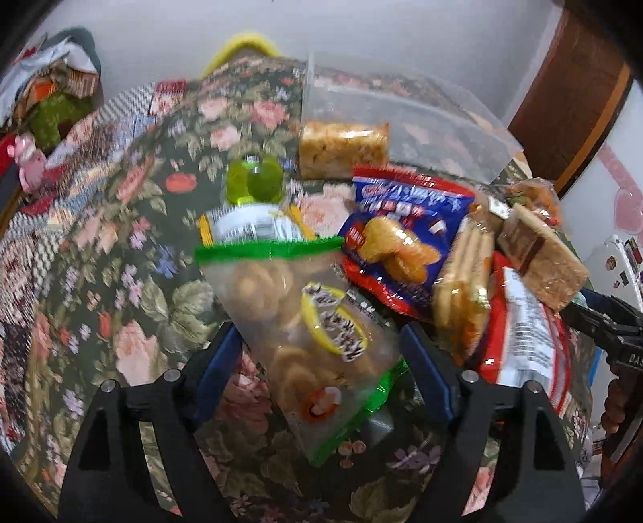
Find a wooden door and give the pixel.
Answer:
(571, 93)

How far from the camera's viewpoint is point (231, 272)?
0.104m

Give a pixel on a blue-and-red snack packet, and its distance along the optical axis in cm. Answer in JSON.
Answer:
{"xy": [402, 250], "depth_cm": 12.2}

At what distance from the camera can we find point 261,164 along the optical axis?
0.175 m

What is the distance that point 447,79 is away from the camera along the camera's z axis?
1213mm

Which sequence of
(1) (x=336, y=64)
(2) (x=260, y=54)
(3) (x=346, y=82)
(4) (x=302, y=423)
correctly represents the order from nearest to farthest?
(4) (x=302, y=423), (1) (x=336, y=64), (3) (x=346, y=82), (2) (x=260, y=54)

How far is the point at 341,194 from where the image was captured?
0.204 metres

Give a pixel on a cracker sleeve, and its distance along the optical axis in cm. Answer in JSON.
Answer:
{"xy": [462, 282], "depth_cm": 10.1}

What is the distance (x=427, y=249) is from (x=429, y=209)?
32mm

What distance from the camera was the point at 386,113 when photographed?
191mm

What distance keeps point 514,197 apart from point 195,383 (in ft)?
1.074

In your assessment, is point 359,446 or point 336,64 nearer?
point 359,446

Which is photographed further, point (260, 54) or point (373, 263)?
point (260, 54)

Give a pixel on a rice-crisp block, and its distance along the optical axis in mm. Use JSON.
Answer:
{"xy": [344, 151], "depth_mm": 190}

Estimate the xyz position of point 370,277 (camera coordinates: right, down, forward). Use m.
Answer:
(0.026, 0.009, 0.131)

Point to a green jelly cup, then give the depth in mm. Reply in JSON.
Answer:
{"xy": [255, 179], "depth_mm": 178}

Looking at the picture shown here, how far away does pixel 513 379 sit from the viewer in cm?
8.0

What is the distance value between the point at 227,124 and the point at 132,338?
0.231m

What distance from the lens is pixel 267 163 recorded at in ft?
0.585

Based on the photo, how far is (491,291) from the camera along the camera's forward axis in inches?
4.54

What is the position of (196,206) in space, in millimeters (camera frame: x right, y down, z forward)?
(-103, -44, 181)

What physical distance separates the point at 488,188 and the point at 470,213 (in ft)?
0.582

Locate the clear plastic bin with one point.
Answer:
(422, 121)
